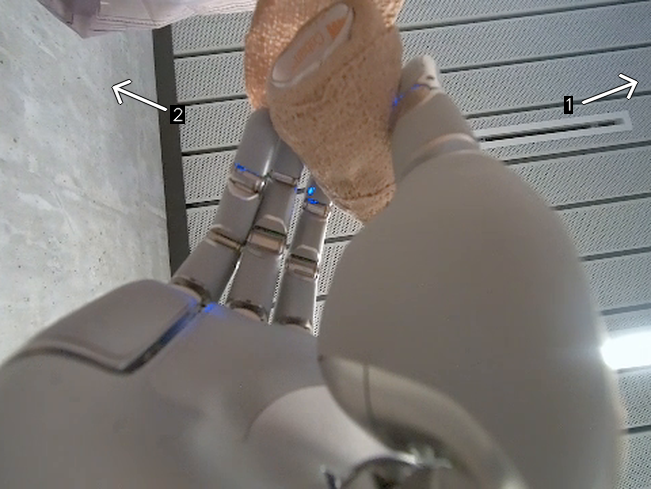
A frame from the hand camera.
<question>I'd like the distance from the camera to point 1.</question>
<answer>52.6 in</answer>
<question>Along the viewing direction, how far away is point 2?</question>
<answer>36.0 in</answer>
